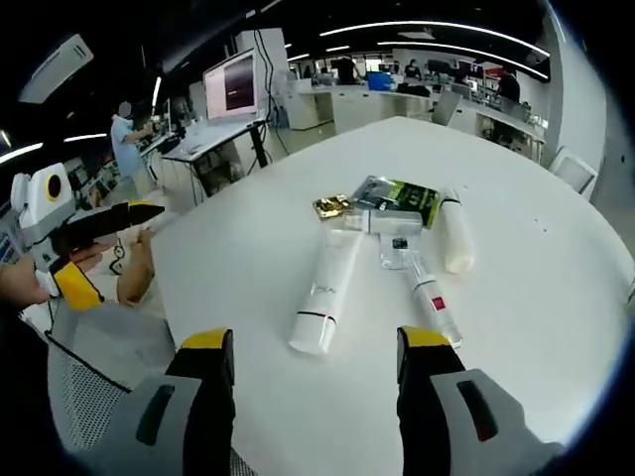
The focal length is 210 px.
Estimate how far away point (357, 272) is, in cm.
27.0
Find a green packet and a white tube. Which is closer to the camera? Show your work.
Green packet: at (382, 193), depth ≈ 38.0 cm
White tube: at (318, 319), depth ≈ 19.9 cm
Comparison: 19.9 < 38.0
Closer to the camera: white tube
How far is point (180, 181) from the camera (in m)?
1.408
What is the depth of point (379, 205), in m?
0.361
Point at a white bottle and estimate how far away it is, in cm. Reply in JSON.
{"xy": [384, 222], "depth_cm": 29.7}
